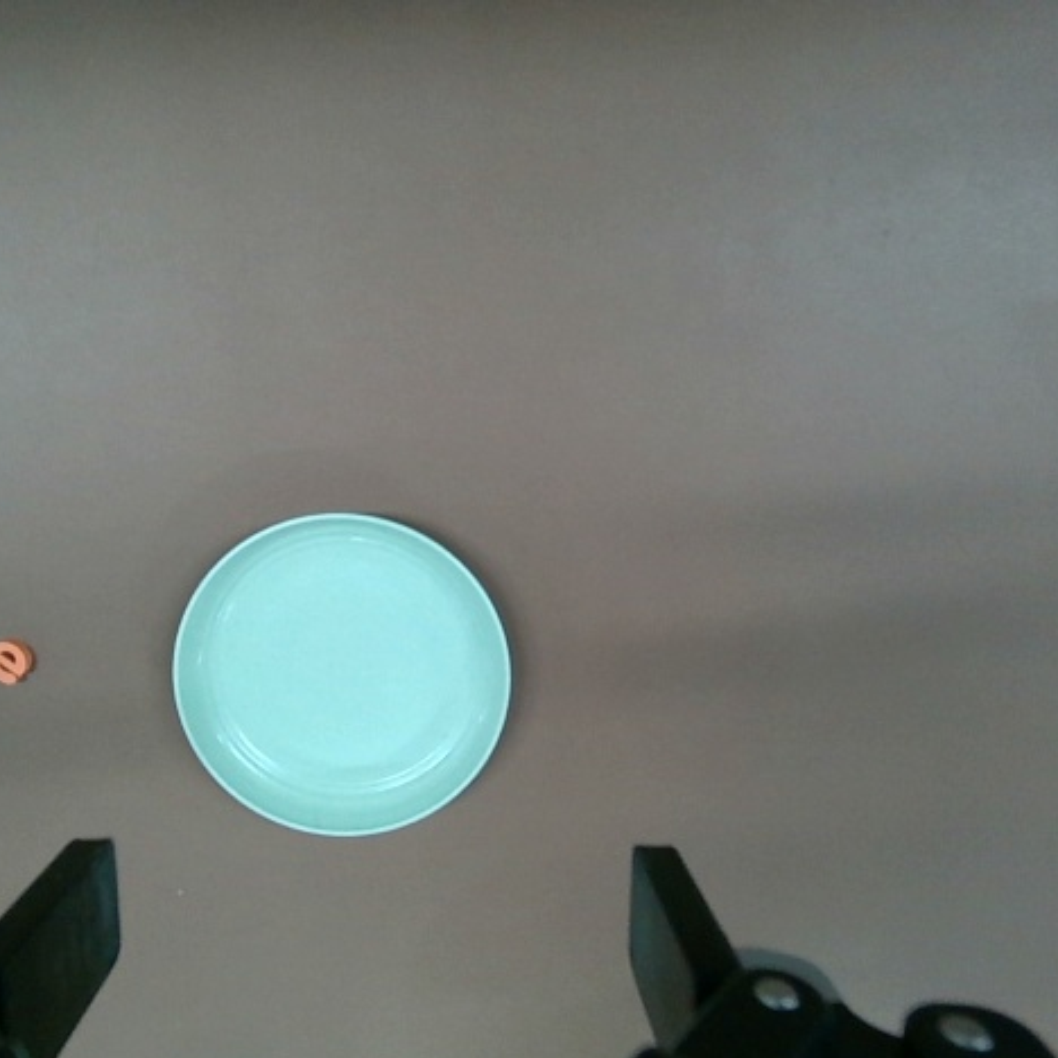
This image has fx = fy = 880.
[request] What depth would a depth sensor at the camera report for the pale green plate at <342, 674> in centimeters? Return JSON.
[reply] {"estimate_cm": 53.5}
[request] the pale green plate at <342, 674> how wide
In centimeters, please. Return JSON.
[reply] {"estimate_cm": 20.0}
